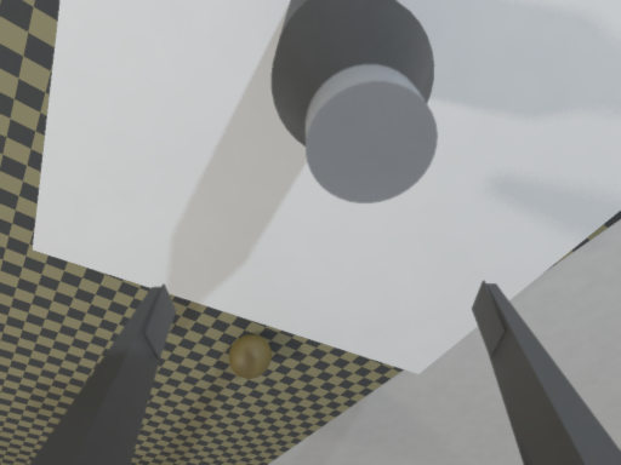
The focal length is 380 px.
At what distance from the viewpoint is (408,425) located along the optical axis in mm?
1867

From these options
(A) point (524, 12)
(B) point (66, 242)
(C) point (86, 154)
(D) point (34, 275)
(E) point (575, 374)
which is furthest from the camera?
(E) point (575, 374)

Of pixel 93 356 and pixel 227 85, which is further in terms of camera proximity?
pixel 93 356

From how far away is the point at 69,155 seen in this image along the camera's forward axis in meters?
0.256

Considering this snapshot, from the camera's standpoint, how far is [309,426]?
0.488 m

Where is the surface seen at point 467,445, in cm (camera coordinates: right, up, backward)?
(82.1, -111.3, -200.0)

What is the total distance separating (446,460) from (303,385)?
7.052 ft

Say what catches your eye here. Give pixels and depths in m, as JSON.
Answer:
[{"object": "ball", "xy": [250, 356], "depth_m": 0.343}, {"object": "bottle", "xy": [360, 104], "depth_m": 0.081}]

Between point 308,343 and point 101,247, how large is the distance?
0.680 feet

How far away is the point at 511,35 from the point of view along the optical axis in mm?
213

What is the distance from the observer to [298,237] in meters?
0.300

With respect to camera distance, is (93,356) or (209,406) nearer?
(93,356)

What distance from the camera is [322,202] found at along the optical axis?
11.02 inches

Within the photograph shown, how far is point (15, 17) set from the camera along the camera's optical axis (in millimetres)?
206

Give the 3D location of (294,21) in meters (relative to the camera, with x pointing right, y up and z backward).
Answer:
(-0.005, 0.062, -0.113)

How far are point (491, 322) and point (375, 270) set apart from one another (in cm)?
21.2

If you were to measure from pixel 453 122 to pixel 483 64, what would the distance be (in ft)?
0.119

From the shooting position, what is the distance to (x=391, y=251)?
30.9cm
